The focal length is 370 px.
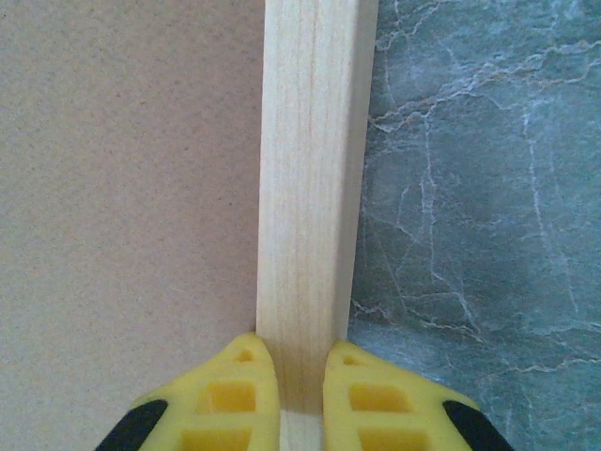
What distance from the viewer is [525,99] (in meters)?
0.082

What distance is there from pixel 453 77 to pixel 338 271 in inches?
2.07

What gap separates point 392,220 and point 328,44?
0.046 m

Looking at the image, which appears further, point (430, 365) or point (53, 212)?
point (53, 212)

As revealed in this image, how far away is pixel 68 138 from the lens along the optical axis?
12.6cm

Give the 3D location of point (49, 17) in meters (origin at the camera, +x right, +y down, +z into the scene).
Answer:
(-0.082, -0.066, 0.117)

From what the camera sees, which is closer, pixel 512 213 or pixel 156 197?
pixel 512 213

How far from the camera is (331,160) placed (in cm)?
7.9

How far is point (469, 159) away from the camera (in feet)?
0.290

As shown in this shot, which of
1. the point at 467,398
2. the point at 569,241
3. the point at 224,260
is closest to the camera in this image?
the point at 467,398

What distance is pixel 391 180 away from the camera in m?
0.095

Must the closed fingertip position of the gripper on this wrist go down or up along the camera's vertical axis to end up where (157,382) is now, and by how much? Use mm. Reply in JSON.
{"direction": "down", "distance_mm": 26}

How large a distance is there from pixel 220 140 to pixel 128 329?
0.269ft

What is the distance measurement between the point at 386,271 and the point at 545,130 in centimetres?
5.0

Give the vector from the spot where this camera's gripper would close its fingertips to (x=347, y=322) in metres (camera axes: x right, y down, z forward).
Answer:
(0.012, -0.007, 0.010)

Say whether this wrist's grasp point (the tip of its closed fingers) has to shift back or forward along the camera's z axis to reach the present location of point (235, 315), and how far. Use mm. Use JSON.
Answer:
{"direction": "forward", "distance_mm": 27}

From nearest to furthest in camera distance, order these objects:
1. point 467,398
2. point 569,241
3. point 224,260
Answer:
1. point 467,398
2. point 569,241
3. point 224,260

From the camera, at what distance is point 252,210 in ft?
0.359

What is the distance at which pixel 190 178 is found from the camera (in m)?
0.114

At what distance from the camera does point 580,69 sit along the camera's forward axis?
0.078 m

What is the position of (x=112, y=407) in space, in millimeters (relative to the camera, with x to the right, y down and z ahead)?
(-80, 77, 151)

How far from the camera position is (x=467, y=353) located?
9.9cm

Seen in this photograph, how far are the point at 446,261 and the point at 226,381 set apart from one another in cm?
6.1

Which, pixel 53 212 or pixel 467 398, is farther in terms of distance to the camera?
pixel 53 212

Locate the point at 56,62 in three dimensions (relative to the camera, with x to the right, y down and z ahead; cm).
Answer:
(-8.2, -5.3, 12.0)

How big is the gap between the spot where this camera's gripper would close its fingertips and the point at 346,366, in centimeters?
2.0

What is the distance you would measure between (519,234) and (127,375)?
14.5 centimetres
